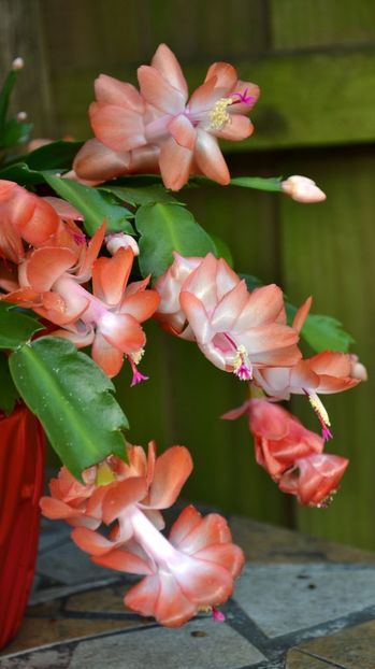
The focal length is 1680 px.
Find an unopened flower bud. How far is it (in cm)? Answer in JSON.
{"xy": [303, 189], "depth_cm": 59.4}
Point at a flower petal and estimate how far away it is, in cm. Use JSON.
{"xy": [169, 477], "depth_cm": 53.5}
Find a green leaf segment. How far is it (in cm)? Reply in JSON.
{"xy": [70, 401], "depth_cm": 53.5}
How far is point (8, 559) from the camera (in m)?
0.646
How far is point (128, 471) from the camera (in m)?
0.532
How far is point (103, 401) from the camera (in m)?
0.531
